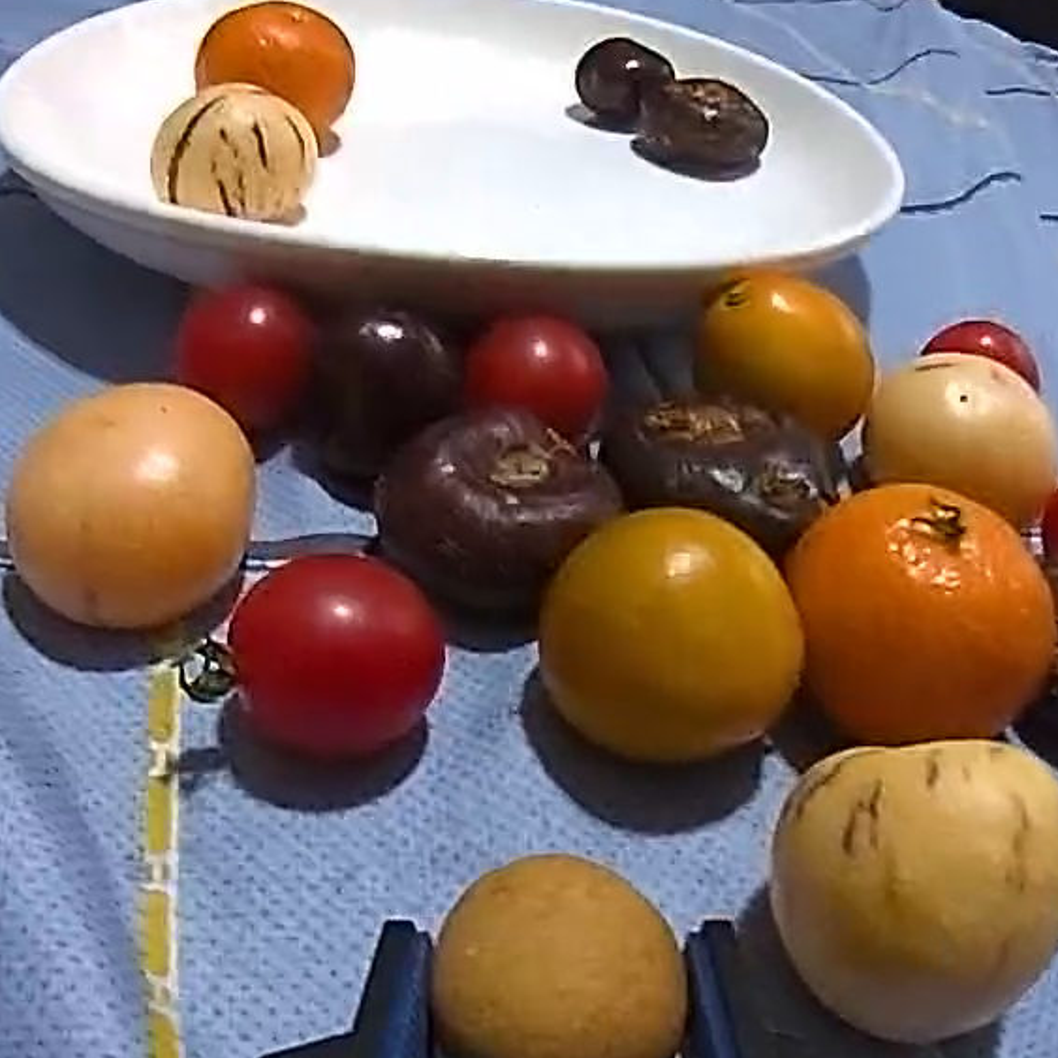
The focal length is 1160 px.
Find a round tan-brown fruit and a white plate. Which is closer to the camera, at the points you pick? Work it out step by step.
Round tan-brown fruit: pixel (553, 966), depth ≈ 10.7 cm
White plate: pixel (470, 186), depth ≈ 30.4 cm
Comparison: 10.7 < 30.4
Closer to the camera: round tan-brown fruit
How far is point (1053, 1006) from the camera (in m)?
0.150
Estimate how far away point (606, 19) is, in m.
0.377
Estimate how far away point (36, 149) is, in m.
0.223
